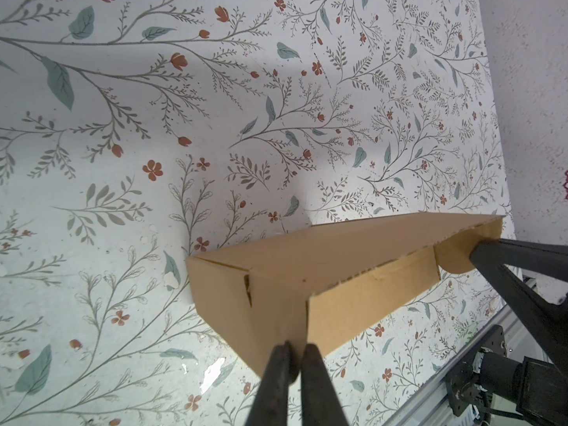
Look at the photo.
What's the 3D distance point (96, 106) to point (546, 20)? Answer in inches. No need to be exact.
32 inches

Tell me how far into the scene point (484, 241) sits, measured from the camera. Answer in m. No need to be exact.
0.16 metres

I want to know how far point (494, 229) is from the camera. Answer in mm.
153 millimetres

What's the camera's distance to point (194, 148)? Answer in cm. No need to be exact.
27 centimetres

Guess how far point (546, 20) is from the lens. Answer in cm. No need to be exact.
51 centimetres

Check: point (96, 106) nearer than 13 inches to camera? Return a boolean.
true

